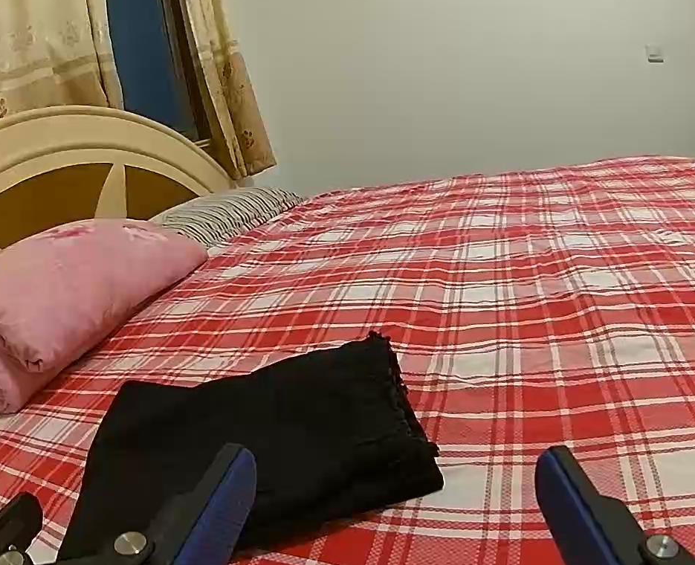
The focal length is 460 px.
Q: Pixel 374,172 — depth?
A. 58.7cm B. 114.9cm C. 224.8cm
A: C
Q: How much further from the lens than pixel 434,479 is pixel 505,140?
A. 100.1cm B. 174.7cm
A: B
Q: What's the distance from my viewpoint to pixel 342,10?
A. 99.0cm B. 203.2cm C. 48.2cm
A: B
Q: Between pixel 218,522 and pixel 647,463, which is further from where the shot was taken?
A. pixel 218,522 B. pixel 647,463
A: B
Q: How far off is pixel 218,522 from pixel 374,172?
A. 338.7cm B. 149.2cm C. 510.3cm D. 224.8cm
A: D
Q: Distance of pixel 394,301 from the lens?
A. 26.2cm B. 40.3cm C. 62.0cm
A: C
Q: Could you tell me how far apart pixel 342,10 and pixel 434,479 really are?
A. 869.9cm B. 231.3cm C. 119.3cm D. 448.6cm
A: B
